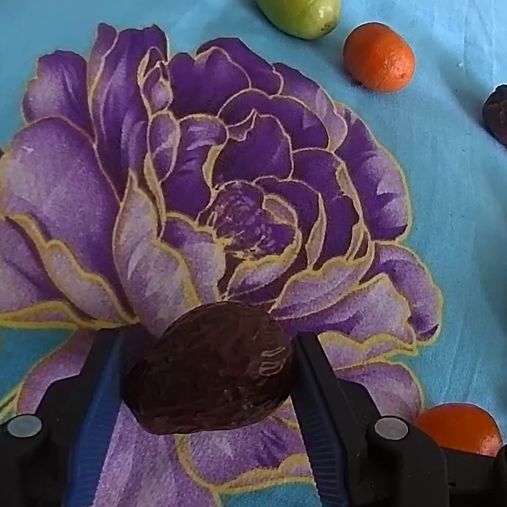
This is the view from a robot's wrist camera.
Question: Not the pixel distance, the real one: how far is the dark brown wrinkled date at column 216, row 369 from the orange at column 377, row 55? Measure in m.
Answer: about 0.152 metres

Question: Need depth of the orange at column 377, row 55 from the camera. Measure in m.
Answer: about 0.180 metres

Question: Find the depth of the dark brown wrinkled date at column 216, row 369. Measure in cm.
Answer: about 10.1 centimetres

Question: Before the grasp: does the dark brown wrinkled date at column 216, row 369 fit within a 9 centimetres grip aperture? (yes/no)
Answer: yes

